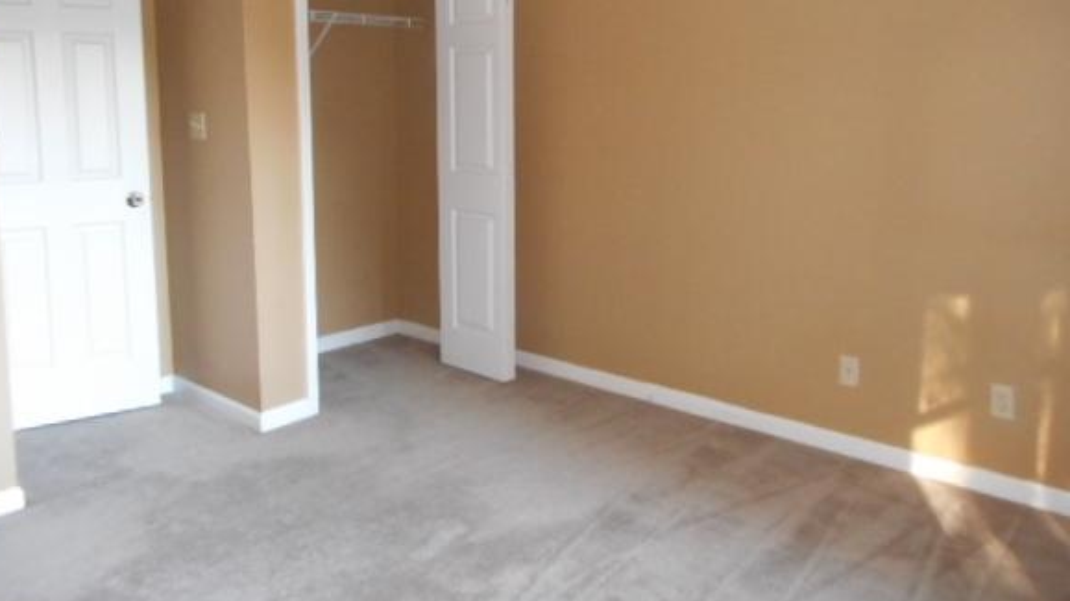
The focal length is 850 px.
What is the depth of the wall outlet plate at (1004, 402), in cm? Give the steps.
Endpoints: (1003, 383), (1003, 420)
Actual size: about 12.3 cm
Apparent size = 420 - 383 = 37 px
Depth = focal length * actual size / apparent size = 850 * 12.3 / 37 = 282.6 cm
